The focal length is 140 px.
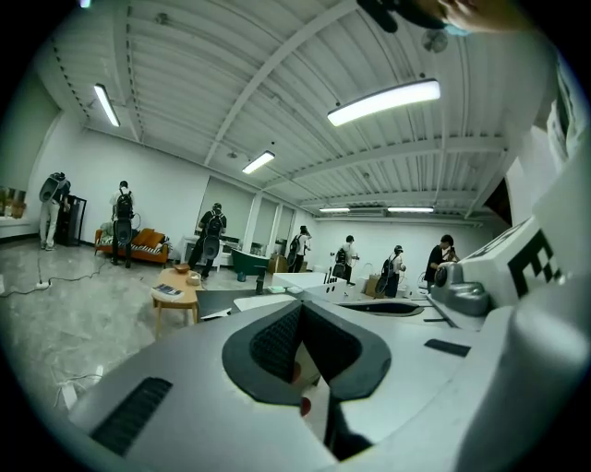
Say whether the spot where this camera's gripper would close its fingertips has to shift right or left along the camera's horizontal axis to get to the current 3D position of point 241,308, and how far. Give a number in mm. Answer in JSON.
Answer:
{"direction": "left", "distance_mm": 284}

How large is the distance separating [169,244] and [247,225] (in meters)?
2.286

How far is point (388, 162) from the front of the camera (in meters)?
2.115

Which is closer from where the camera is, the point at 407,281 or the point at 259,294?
the point at 259,294

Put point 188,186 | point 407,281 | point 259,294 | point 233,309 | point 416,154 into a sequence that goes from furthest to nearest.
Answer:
point 407,281 → point 188,186 → point 416,154 → point 259,294 → point 233,309

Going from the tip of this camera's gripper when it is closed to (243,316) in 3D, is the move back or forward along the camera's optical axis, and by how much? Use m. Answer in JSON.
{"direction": "back", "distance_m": 0.034}

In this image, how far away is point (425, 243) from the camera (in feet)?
11.000

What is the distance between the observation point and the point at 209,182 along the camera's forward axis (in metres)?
3.374

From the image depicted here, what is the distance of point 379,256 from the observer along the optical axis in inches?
164.77

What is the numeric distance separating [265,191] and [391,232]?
439.7cm

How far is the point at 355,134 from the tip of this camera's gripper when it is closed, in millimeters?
2398

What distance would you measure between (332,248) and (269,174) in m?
3.554

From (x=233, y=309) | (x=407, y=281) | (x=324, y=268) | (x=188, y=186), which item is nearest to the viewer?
(x=233, y=309)

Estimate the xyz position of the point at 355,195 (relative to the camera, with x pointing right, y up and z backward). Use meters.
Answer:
(1.678, 1.137, -3.862)

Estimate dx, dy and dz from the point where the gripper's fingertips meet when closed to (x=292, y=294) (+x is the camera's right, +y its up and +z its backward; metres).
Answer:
(-0.050, -0.387, -0.857)

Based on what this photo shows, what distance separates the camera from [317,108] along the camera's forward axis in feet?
4.683

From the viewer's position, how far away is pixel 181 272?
4.631ft

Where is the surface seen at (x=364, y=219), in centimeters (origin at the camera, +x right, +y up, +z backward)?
(227.1, 49.9, -450.8)

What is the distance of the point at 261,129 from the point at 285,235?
12.541 feet

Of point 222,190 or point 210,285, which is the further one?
point 222,190

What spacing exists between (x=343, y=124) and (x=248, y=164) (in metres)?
1.961

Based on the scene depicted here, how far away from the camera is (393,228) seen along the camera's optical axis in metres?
4.034

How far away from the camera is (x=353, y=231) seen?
16.248 feet

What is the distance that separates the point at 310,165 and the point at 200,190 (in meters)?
2.911

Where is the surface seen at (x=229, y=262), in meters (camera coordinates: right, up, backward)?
(-1.911, -0.782, -3.616)

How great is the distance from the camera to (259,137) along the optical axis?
217.6cm

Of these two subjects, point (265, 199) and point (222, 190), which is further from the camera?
point (265, 199)
